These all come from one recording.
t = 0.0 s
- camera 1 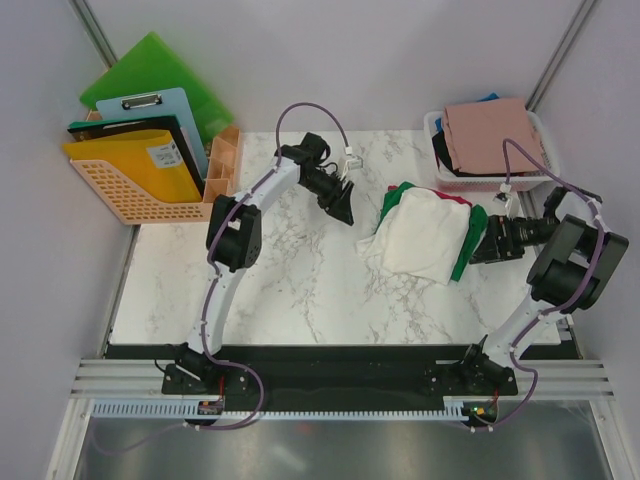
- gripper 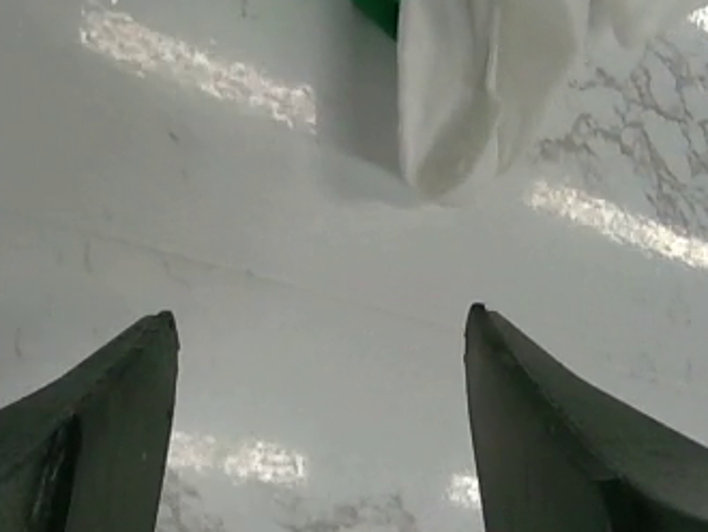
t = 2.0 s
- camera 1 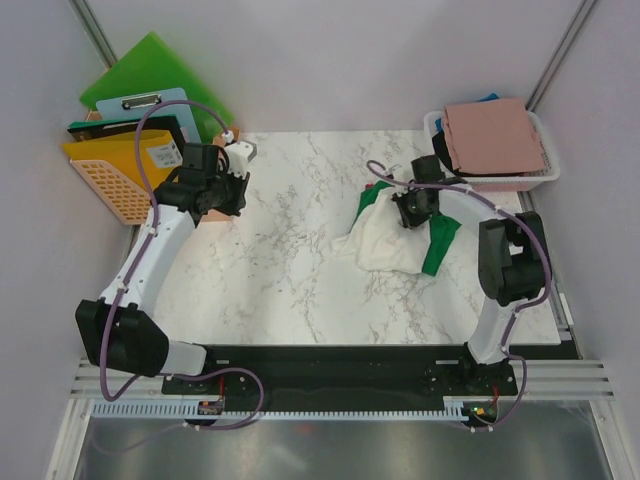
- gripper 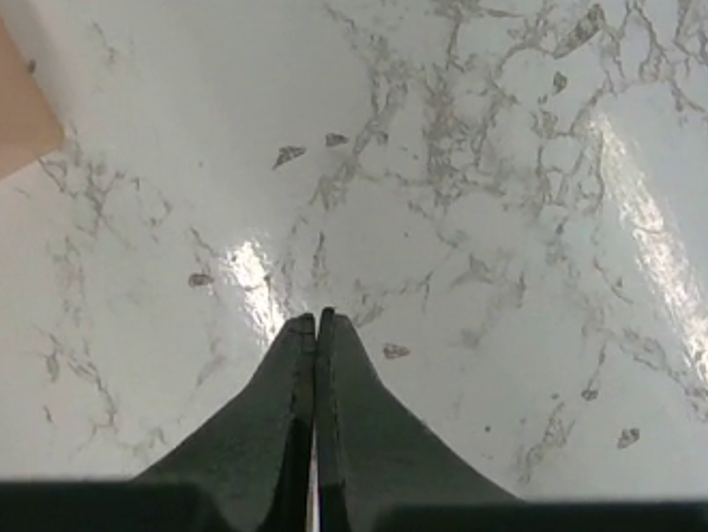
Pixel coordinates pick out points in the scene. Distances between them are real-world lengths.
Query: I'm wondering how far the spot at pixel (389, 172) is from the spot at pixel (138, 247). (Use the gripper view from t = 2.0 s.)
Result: 10.8 centimetres.
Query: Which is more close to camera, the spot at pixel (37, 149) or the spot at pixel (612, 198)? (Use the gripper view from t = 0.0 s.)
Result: The spot at pixel (37, 149).
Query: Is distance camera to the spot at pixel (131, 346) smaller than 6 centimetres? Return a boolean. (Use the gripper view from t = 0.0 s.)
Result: False
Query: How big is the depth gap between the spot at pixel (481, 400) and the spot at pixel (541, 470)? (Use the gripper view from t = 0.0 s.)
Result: 3.8 centimetres.
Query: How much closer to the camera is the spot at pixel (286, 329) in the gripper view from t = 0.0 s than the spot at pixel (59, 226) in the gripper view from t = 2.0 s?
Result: 11.5 centimetres.
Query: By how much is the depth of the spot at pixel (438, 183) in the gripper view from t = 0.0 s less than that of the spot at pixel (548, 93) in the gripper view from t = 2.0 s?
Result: 12.2 centimetres.
